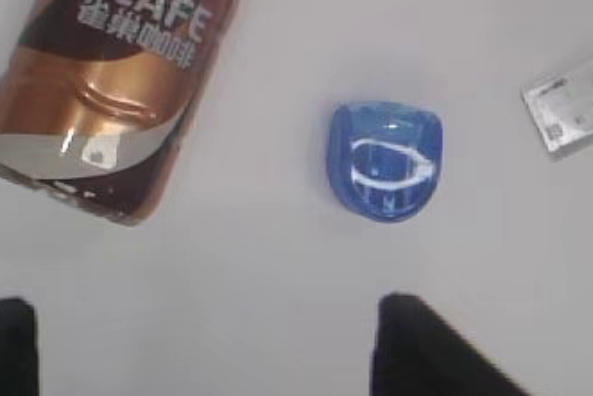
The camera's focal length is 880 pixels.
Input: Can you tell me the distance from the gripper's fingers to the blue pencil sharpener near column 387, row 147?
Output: Around 18.6 cm to the blue pencil sharpener near column 387, row 147.
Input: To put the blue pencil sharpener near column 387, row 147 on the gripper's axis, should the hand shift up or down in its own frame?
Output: In the gripper frame, pointing straight at the blue pencil sharpener near column 387, row 147 requires the gripper to move down.
